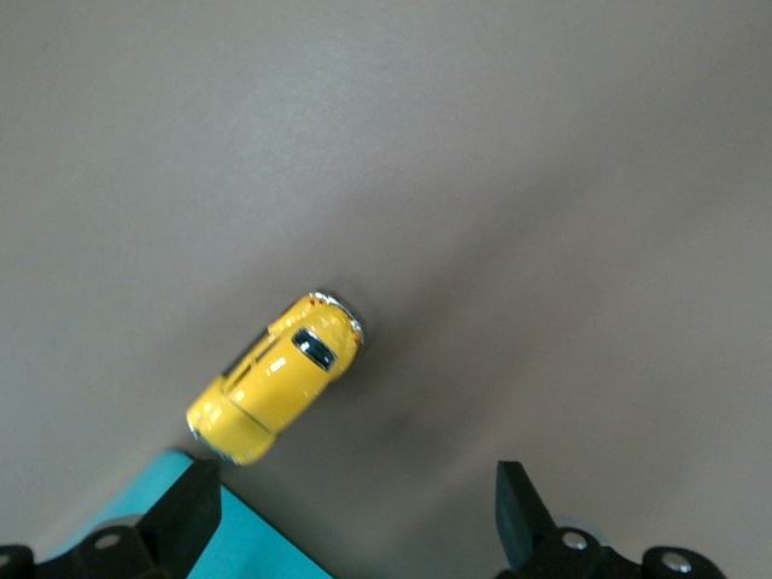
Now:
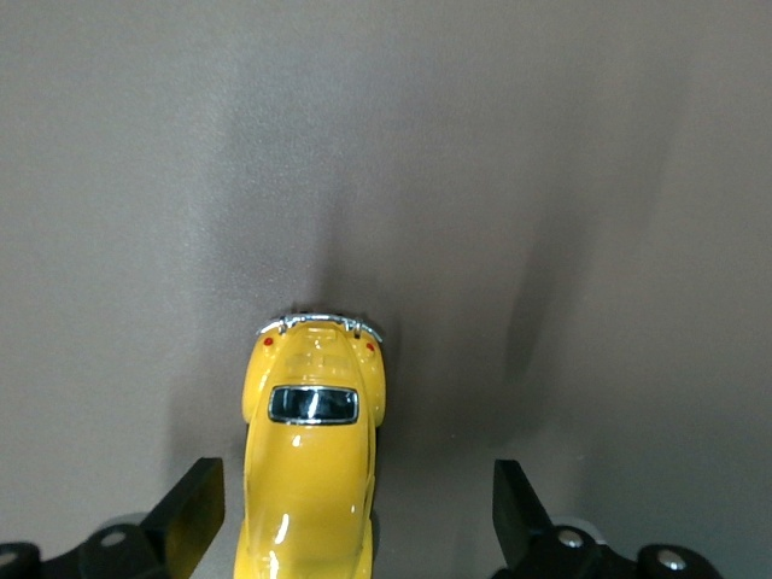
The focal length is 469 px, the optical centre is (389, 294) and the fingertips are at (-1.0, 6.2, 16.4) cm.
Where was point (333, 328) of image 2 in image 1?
[344, 318]
